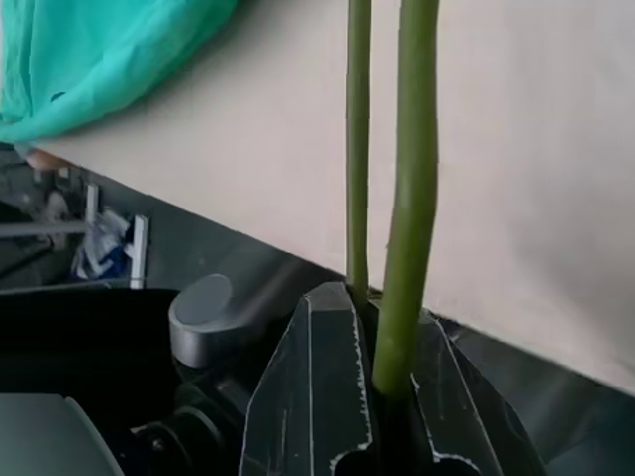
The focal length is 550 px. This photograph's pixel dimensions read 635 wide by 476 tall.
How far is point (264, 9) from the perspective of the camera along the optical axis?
0.207 m

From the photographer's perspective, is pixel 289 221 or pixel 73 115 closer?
pixel 289 221

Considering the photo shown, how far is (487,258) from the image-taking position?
149 mm

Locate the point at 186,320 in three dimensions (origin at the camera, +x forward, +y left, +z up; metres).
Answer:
(0.457, 0.108, -0.068)

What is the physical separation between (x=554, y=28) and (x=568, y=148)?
0.094 ft

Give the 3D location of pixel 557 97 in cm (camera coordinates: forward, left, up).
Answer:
(13.3, -5.8, 3.4)

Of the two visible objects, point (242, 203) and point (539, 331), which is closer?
point (539, 331)

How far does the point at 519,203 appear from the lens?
14.1 centimetres

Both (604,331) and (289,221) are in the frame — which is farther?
(289,221)

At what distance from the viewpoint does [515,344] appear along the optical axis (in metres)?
0.147

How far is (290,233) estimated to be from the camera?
0.206m

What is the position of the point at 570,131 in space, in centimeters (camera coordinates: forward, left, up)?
(13.2, -6.0, 2.5)

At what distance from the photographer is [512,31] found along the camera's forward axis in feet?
0.461

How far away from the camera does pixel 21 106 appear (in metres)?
0.399

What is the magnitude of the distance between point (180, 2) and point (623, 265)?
16.3 cm

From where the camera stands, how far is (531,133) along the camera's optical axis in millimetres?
138

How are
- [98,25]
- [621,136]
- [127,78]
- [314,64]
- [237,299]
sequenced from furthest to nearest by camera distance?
[237,299]
[98,25]
[127,78]
[314,64]
[621,136]

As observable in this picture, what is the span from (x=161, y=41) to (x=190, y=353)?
0.967 feet

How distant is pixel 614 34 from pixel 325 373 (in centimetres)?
10.7

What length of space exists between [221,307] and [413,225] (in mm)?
408

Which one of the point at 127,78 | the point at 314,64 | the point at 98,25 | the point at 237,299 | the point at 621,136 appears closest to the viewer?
the point at 621,136

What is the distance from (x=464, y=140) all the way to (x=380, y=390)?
10.3cm

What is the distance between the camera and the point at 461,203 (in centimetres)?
15.4
